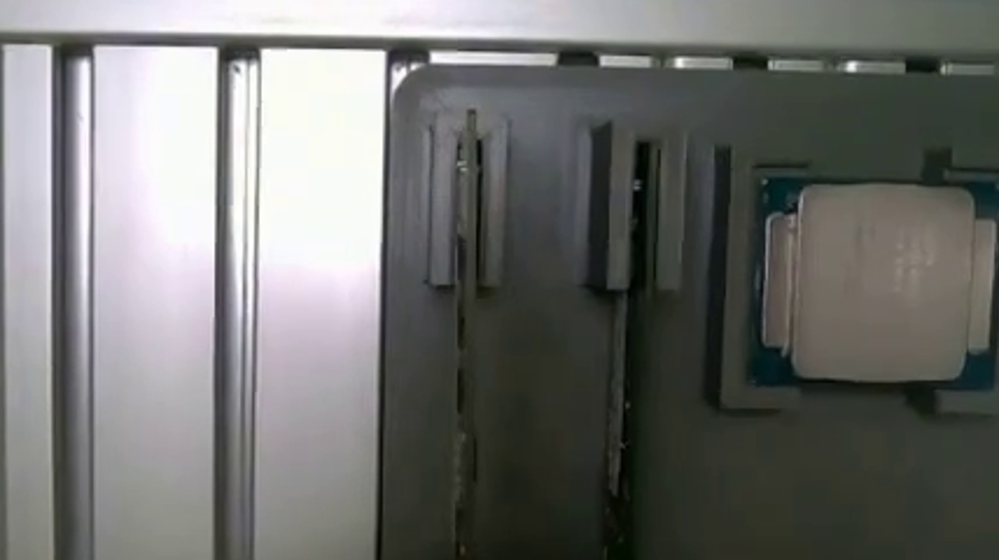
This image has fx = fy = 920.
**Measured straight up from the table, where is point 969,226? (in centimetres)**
2.2 centimeters

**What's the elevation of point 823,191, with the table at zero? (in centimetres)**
2.1 centimeters

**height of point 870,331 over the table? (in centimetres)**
2.2 centimeters

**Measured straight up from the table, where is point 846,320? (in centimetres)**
2.2 centimeters

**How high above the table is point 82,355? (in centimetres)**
0.0 centimeters

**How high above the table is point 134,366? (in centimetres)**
0.0 centimeters

